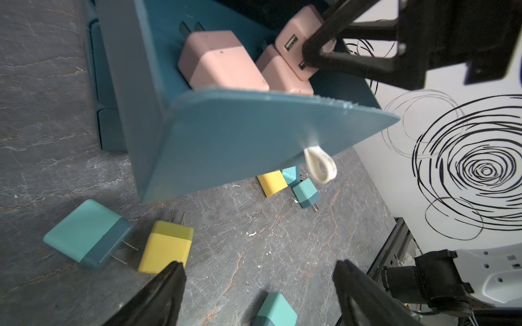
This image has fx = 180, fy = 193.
Does the TCP fall short of the teal plug at pixel x=88, y=234 after 0.1 m along its heading? Return a boolean.
false
Determine the axial distance between the fingertips and the yellow plug at pixel x=166, y=247.
about 0.065 m
Would a move to the left bring the gripper in line with the teal plug at pixel x=88, y=234? Return a boolean.
true
Where does the yellow plug at pixel x=166, y=247 sit, left or right, with respect to the gripper?
left
